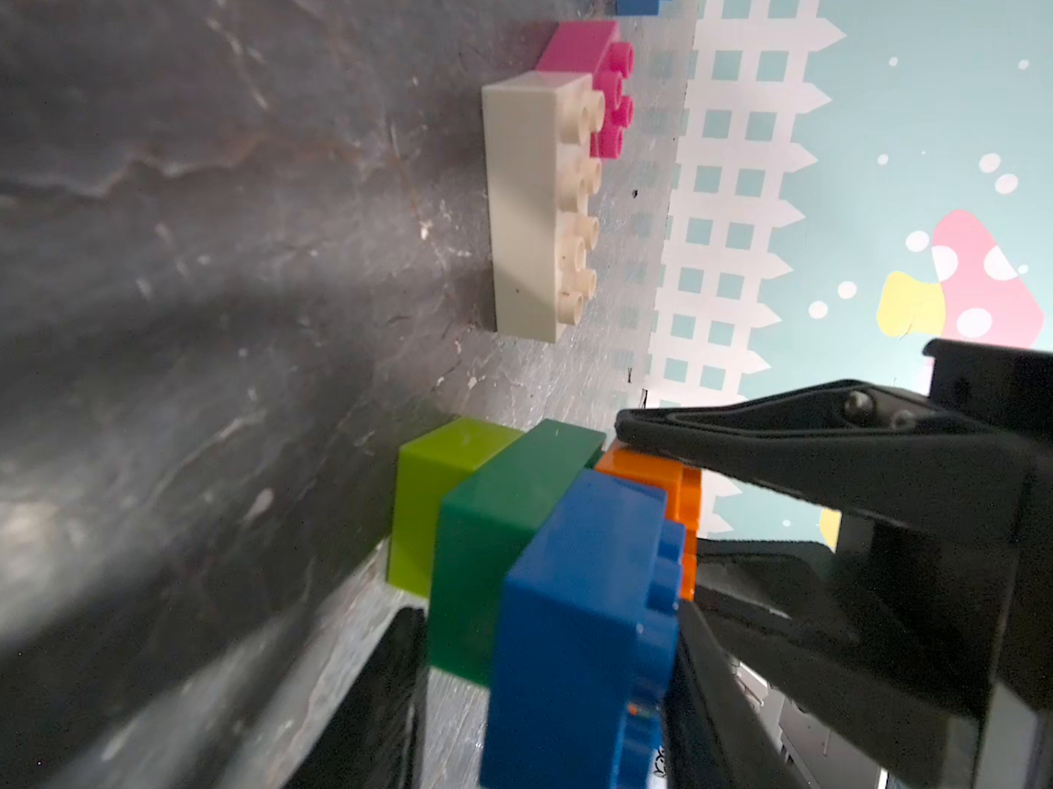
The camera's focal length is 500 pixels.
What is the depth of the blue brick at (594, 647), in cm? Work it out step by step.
Real size ≈ 2.8 cm
Edge pixels: (497, 633), (673, 659)
Size in pixels = √((673 - 497)² + (659 - 633)²) = 178 px
Distance = focal length · real size / size in pixels = 500 · 2.8 / 178 = 7.9 cm
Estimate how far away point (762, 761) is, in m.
0.061
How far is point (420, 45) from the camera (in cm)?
9.4
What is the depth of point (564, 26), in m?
0.158
